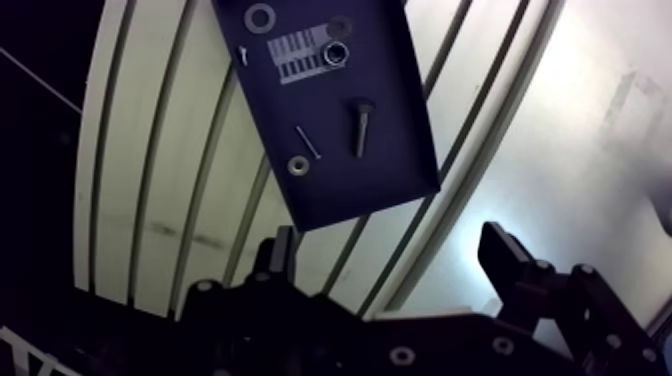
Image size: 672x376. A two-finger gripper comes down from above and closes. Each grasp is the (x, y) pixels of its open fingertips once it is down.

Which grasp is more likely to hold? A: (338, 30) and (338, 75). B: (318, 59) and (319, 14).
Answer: A

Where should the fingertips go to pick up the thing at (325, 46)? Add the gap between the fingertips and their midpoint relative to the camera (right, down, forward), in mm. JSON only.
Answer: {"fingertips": [[309, 65], [358, 40]], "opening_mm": 41, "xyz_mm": [9, -104, 275]}

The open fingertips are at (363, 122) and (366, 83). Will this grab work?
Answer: No

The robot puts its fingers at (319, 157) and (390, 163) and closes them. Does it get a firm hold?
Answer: No

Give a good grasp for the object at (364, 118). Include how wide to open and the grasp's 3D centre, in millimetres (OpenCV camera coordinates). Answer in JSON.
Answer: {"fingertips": [[324, 118], [398, 128]], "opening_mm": 60, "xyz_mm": [32, -54, 302]}

